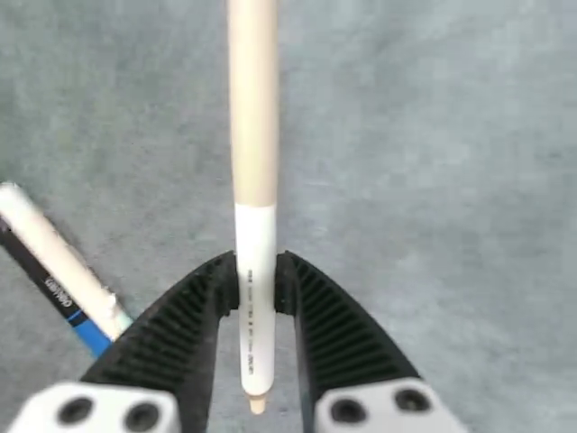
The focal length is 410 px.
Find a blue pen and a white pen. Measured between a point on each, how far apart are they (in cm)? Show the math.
Blue pen: pixel (86, 329), depth ≈ 18.3 cm
White pen: pixel (45, 244), depth ≈ 16.7 cm
Difference in the image plane ≈ 4.0 cm
Depth difference = 18.3 − 16.7 = 1.6 cm
Distance = √(difference in the image plane² + depth difference²) = √(4.0² + 1.6²) = 4.3 cm
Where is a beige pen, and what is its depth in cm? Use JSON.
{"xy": [253, 135], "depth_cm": 10.5}
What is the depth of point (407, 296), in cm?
18.8
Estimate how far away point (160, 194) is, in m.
0.168
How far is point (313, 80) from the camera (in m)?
0.151
